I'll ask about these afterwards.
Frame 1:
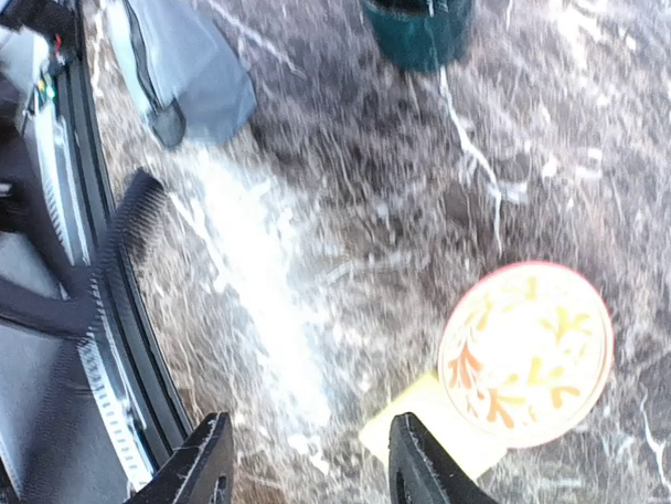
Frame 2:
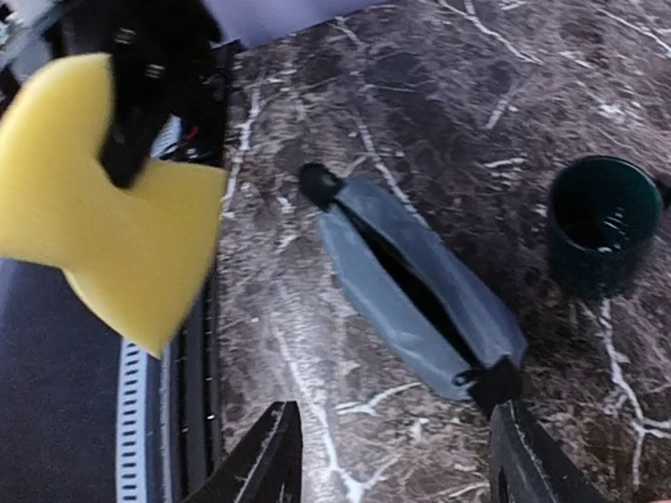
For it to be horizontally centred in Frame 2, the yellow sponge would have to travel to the right.
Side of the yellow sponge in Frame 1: right.
